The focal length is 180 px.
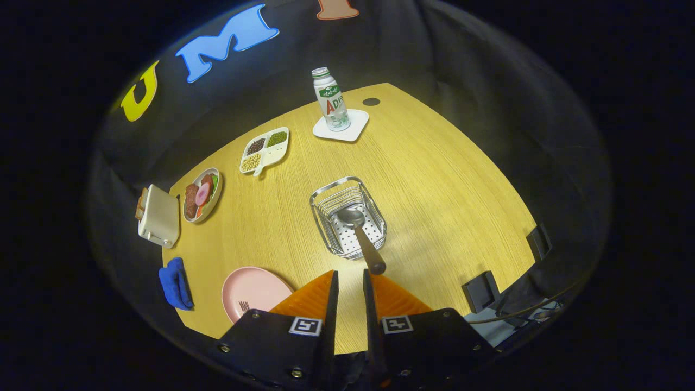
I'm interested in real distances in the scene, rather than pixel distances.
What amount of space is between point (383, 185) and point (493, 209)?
0.240 meters

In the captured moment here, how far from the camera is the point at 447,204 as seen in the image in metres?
0.299

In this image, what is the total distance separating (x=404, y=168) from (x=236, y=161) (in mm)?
520

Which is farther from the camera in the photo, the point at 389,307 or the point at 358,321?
the point at 358,321

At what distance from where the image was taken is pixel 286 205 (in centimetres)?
36.5

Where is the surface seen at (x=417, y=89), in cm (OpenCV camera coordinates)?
(30.0, -58.4, 60.1)

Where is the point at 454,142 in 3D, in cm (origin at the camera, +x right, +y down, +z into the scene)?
(25.3, -17.1, 36.0)

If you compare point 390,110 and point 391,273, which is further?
point 390,110

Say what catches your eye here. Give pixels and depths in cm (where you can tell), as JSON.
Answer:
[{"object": "food plate", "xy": [202, 194], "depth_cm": 41.6}, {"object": "divided bean dish", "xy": [264, 150], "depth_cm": 45.0}, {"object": "wire cutlery holder", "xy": [349, 243]}, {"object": "bottle", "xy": [330, 99], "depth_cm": 34.9}, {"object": "white toaster", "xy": [159, 216]}, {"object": "blue cloth", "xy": [175, 283]}]

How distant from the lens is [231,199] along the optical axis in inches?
16.29

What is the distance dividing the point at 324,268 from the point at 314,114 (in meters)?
0.528

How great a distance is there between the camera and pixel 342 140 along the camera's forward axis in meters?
0.425

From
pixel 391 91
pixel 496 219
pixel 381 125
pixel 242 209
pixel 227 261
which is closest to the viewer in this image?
pixel 496 219

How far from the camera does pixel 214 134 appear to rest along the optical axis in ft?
1.697

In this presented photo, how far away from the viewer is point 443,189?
313 millimetres

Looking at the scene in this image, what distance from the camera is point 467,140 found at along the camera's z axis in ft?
1.163

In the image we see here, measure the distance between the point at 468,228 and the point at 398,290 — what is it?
9.56 inches

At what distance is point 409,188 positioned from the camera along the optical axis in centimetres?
33.0
